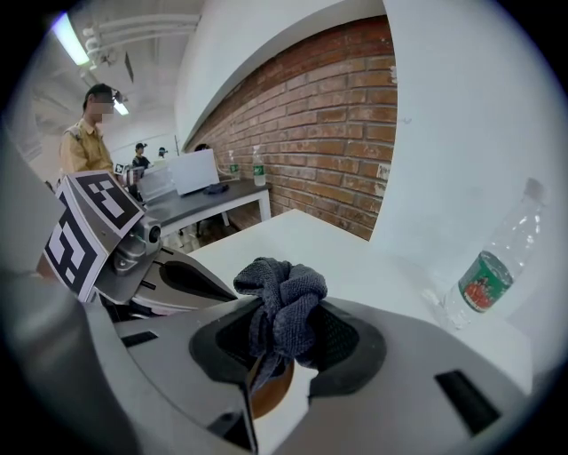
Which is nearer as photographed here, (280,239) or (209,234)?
(280,239)

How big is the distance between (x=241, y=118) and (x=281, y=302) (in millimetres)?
998

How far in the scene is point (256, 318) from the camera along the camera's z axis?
0.074 m

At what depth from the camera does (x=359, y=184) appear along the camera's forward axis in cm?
40.7

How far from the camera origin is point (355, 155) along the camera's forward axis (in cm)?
37.7

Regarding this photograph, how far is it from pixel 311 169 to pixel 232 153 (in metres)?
0.739

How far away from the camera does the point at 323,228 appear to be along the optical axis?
0.337 m

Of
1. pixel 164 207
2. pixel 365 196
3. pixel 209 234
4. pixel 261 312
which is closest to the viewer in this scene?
pixel 261 312

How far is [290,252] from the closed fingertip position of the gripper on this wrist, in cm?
16.5

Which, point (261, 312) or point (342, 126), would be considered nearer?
point (261, 312)

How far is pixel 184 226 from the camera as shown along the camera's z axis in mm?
552

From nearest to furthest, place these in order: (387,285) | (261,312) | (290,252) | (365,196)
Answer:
(261,312) → (387,285) → (290,252) → (365,196)

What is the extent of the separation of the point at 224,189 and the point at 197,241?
1.238 m

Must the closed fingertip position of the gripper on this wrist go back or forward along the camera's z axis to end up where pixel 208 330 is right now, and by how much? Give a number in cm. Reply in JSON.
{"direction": "back", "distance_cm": 5.7}

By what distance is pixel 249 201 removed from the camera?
2.322ft

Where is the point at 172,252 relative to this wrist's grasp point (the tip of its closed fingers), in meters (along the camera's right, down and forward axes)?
(-0.132, -0.024, 0.026)

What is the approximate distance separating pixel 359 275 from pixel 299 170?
495mm

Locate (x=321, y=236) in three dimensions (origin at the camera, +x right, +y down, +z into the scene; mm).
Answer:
(80, 19, 308)

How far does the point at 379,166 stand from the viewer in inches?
13.29

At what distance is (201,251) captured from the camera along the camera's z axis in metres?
0.282

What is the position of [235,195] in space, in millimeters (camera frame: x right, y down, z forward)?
(-264, -168, 647)

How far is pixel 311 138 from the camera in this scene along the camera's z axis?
0.457 meters

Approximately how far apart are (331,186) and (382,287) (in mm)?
401

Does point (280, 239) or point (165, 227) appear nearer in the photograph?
point (280, 239)

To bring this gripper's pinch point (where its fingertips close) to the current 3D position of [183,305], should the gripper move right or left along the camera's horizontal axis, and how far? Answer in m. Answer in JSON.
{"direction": "left", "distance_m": 0.079}

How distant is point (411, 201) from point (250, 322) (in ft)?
0.946

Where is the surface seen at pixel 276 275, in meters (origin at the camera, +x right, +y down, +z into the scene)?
(-0.008, 0.032, 0.089)
